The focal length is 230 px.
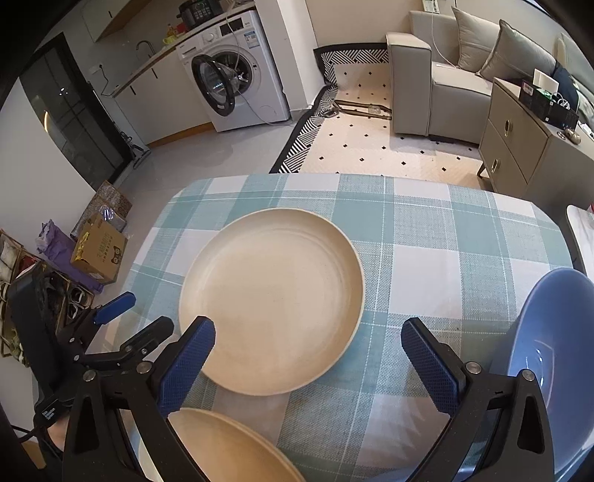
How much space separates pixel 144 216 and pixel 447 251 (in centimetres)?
159.7

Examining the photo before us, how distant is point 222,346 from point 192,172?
1431 millimetres

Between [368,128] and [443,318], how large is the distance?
4.011 feet

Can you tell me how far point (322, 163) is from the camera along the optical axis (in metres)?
1.015

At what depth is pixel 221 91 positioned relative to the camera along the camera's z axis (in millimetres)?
1100

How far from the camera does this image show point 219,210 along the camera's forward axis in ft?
1.052

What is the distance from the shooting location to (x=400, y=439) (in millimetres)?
136

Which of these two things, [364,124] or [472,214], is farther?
[364,124]

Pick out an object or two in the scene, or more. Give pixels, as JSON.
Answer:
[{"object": "blue bowl", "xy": [550, 352]}]

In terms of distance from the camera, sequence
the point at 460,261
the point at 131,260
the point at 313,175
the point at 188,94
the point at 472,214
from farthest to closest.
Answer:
the point at 188,94
the point at 131,260
the point at 313,175
the point at 472,214
the point at 460,261

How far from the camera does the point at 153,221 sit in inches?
45.02

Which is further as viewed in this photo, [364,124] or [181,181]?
[181,181]

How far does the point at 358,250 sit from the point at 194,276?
0.618ft

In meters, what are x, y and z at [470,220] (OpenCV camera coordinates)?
(0.198, -0.044, 0.221)

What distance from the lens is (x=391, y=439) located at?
13.8 cm

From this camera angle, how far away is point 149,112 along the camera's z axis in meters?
1.433

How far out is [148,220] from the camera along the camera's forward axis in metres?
1.167

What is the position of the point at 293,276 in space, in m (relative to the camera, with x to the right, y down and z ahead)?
(-0.014, 0.021, 0.238)
